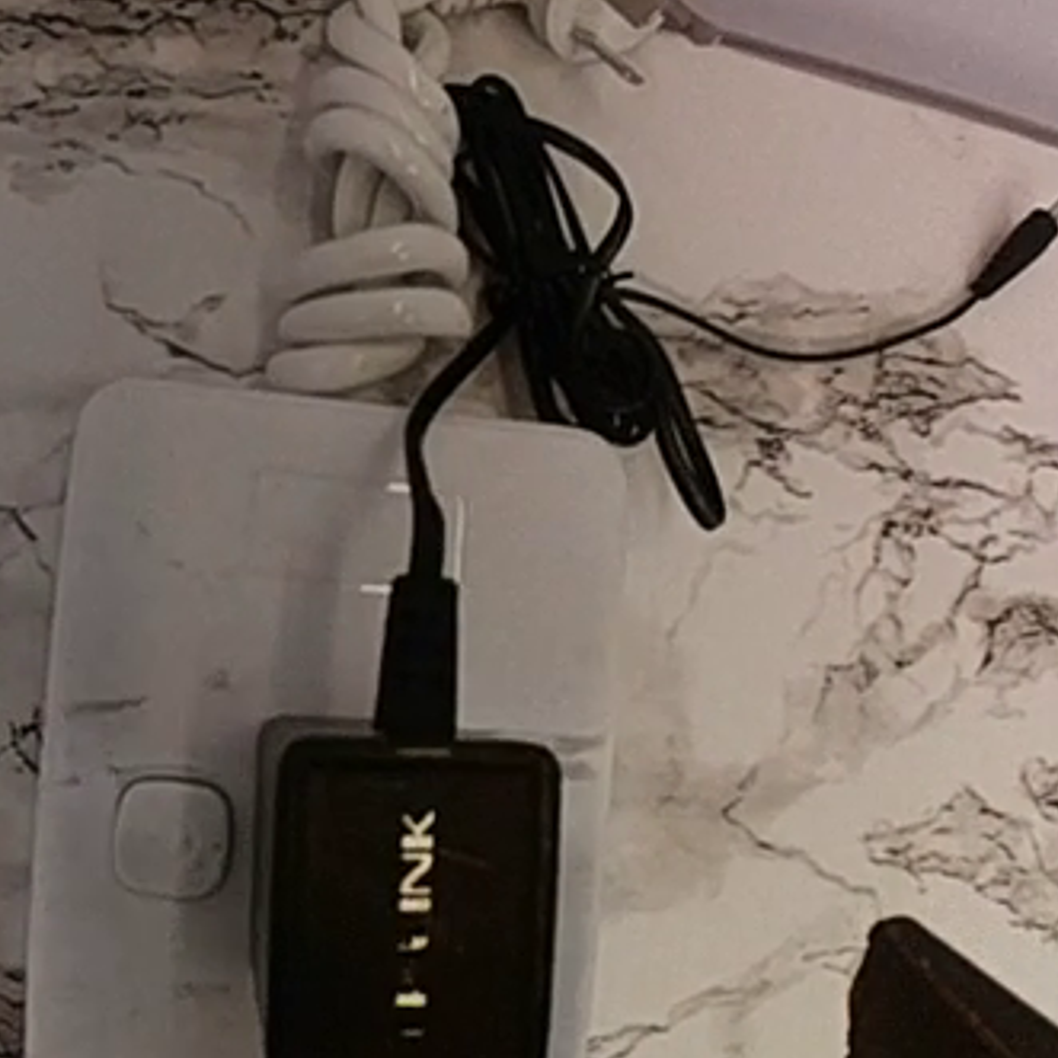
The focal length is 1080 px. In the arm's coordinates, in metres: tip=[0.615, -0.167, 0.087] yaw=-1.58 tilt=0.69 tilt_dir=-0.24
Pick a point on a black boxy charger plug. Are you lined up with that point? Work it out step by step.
Black boxy charger plug: pixel (404, 938)
Going straight down, the gripper lands at: (401, 1001)
Gap right in the image ≈ -0.001 m
Gap up in the image ≈ 0.008 m
Image right, in the arm's axes = (cos(yaw), sin(yaw)) = (cos(-1.58), sin(-1.58)) = (-0.009, -1.000)
Image up, in the arm's axes = (-sin(yaw), cos(yaw)) = (1.000, -0.009)
Move = gap right × image right + gap up × image up = -0.001 × (-0.009, -1.000) + 0.008 × (1.000, -0.009) = (0.008, 0.001) m
New position = tip + move = (0.615, -0.167) + (0.008, 0.001) = (0.623, -0.166) m
Distance to move = √(0.008² + 0.001²) = 0.008 m
Lined up (within 0.02 m)? 0.008 < 0.02, so yes
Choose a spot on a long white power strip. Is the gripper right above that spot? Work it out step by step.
Long white power strip: pixel (231, 554)
Going straight down, the gripper lands at: (401, 1001)
Gap right in the image ≈ -0.014 m
Gap up in the image ≈ 0.049 m
Image right, in the arm's axes = (cos(yaw), sin(yaw)) = (cos(-1.58), sin(-1.58)) = (-0.009, -1.000)
Image up, in the arm's axes = (-sin(yaw), cos(yaw)) = (1.000, -0.009)
Move = gap right × image right + gap up × image up = -0.014 × (-0.009, -1.000) + 0.049 × (1.000, -0.009) = (0.049, 0.014) m
New position = tip + move = (0.615, -0.167) + (0.049, 0.014) = (0.664, -0.153) m
Distance to move = √(0.049² + 0.014²) = 0.051 m
Lined up (within 0.02 m)? 0.051 ≥ 0.02, so no
